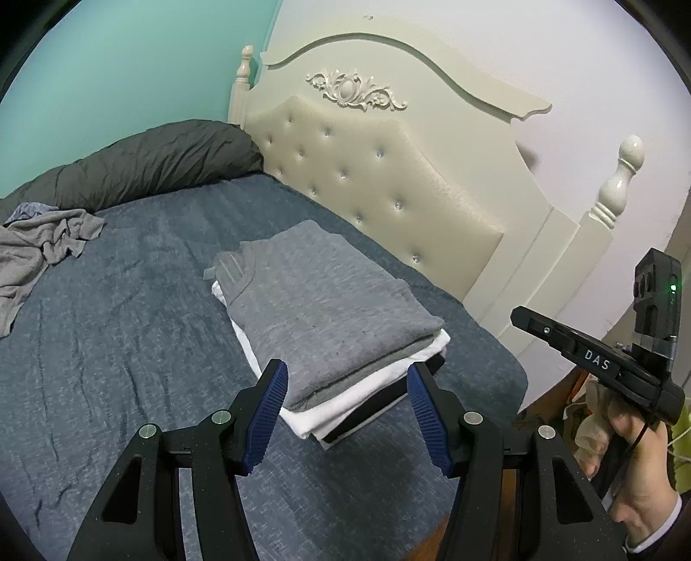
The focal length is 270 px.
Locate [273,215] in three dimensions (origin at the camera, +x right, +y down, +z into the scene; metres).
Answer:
(-0.212, -0.219, 0.713)

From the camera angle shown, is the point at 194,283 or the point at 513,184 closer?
the point at 513,184

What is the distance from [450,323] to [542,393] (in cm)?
42.4

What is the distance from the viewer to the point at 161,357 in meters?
0.350

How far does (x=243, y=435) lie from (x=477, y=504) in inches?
2.62

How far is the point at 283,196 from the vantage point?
31.35 inches

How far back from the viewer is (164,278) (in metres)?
0.468

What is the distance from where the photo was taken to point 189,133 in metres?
0.689

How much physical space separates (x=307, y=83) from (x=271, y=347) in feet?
2.638

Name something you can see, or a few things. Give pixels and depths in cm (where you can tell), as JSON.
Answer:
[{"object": "crumpled garment", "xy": [39, 246]}, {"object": "cream tufted headboard", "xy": [389, 173], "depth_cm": 58.8}, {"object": "blue bed cover", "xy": [130, 324], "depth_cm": 36.5}]

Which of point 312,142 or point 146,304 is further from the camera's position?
point 312,142

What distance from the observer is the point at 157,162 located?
0.611m

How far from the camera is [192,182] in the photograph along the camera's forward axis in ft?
2.426

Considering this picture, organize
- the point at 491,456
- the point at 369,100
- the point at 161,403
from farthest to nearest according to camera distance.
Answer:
the point at 369,100 > the point at 161,403 > the point at 491,456

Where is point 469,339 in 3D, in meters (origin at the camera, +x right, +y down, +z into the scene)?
(0.251, 0.095, 0.502)

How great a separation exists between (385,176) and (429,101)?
0.220 metres

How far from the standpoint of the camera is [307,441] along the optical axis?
0.317 meters

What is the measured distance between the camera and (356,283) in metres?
0.369
